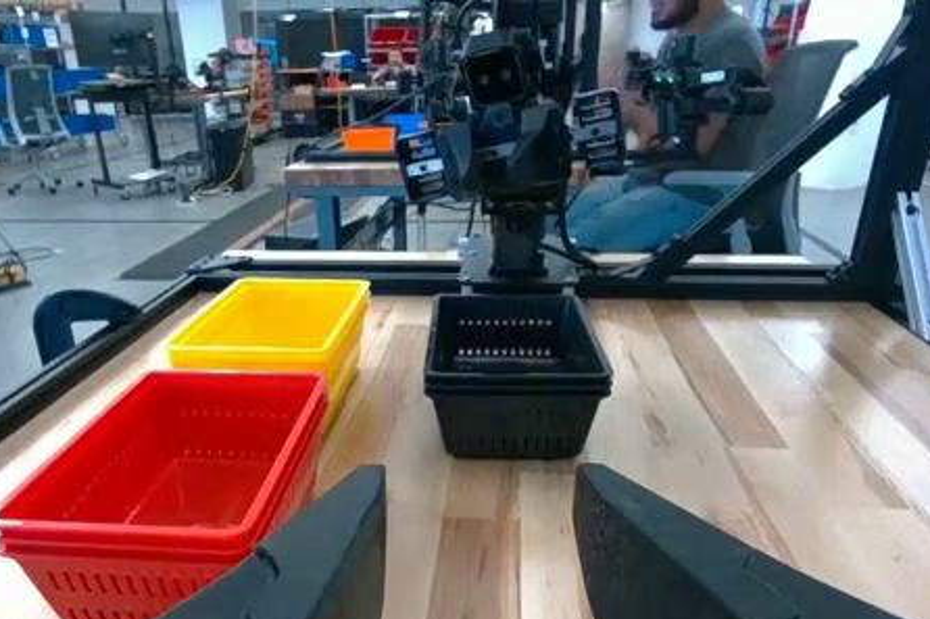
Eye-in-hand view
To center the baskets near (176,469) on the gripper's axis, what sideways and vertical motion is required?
Left: 16 centimeters; down: 13 centimeters.
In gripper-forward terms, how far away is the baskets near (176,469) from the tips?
27 centimeters.
